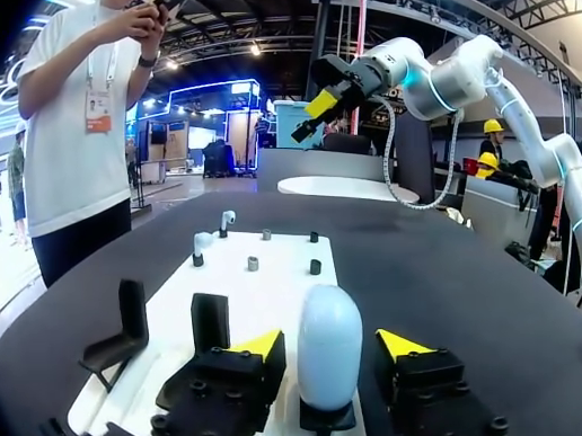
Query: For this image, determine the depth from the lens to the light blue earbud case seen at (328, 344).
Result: Its depth is about 6.9 centimetres.
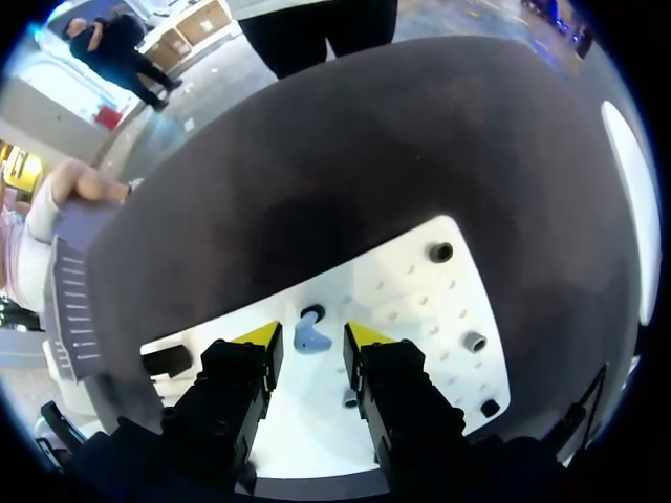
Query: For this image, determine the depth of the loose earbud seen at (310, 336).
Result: Its depth is about 9.7 centimetres.
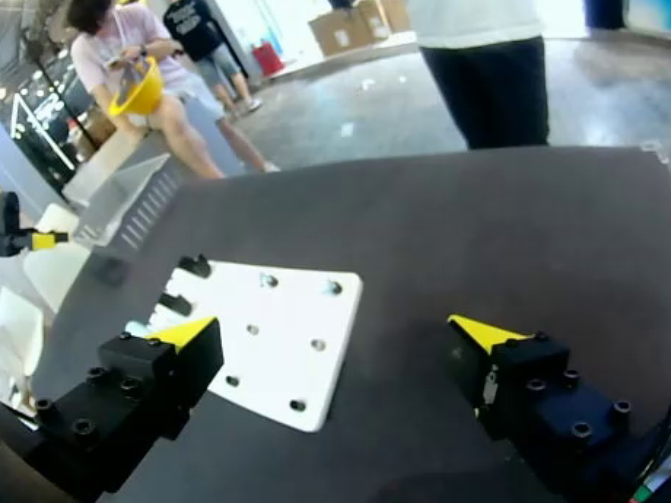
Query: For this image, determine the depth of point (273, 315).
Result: Its depth is about 31.8 centimetres.
